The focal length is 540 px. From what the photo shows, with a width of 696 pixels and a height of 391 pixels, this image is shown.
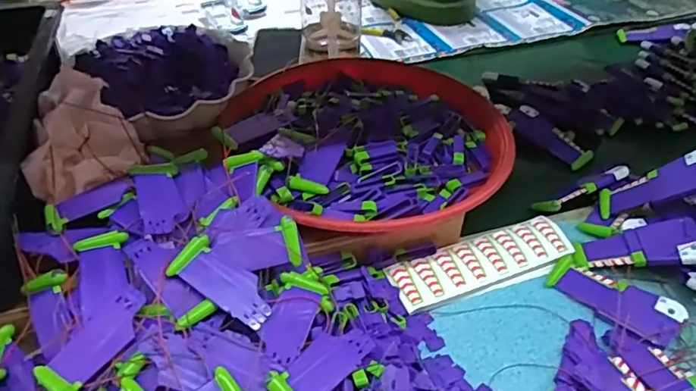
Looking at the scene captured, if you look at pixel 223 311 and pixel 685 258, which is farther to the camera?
pixel 685 258

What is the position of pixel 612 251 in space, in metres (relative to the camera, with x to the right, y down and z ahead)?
(0.271, 0.058, 0.552)

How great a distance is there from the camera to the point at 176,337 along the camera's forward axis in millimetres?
405

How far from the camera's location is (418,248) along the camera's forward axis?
1.800ft

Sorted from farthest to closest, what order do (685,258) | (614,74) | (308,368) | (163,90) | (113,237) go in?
1. (614,74)
2. (163,90)
3. (685,258)
4. (113,237)
5. (308,368)

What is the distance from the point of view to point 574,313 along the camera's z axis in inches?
20.38

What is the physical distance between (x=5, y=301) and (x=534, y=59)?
2.737ft

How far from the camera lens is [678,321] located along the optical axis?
490 mm

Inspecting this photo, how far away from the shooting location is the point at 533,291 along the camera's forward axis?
0.540 meters

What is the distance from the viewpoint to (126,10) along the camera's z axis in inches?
41.86

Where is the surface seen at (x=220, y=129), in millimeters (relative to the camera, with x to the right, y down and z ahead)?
(-134, -70, 566)

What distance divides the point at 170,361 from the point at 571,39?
3.029ft

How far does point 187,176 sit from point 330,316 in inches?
7.51

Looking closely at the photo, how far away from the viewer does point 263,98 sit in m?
0.645

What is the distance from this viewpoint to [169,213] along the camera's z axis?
0.469 m

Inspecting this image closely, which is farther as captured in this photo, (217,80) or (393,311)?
(217,80)

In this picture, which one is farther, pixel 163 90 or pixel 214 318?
pixel 163 90

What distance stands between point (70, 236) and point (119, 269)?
0.210 feet

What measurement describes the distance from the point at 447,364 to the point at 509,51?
0.662m

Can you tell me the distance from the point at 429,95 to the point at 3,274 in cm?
48.7

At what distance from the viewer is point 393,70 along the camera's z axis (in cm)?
68.5

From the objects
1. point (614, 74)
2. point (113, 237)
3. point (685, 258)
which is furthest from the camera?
point (614, 74)

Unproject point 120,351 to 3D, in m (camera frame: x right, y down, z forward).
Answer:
(-0.169, 0.116, 0.401)
